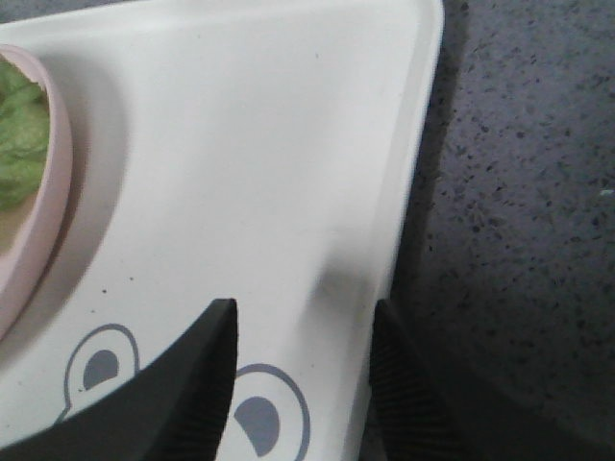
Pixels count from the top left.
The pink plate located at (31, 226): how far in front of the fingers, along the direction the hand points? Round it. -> 7 centimetres
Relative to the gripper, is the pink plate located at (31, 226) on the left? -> Yes
